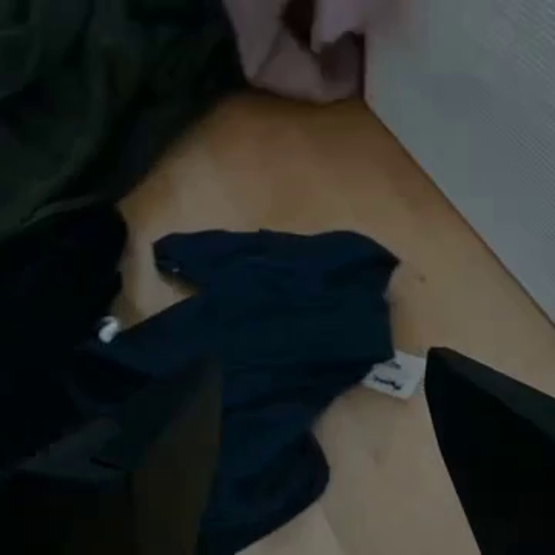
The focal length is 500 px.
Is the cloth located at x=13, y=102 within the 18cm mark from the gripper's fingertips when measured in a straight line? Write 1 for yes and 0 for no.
0
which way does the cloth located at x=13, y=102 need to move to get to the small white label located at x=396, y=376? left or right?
right
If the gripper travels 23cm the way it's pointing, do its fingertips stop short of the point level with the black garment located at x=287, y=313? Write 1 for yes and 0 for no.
0
